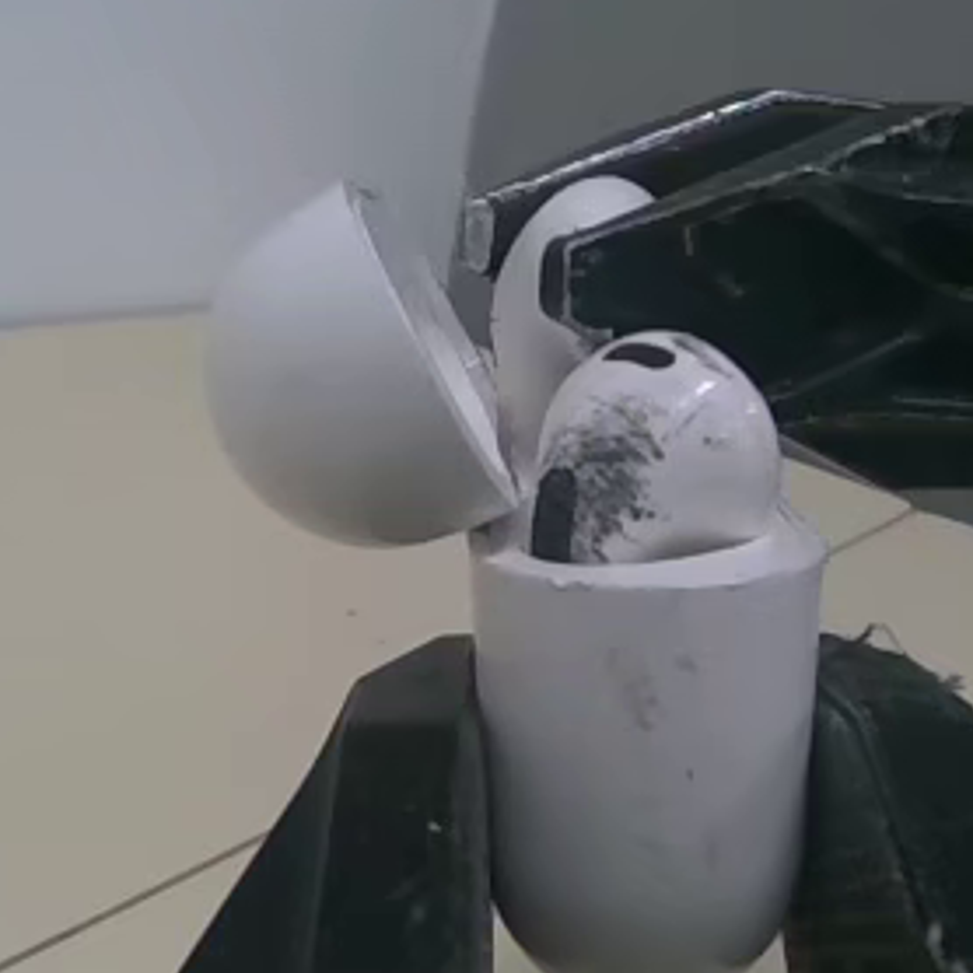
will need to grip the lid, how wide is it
1.5 centimeters
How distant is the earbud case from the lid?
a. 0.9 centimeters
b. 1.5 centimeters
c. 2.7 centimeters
c
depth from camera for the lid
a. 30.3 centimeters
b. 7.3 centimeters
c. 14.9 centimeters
b
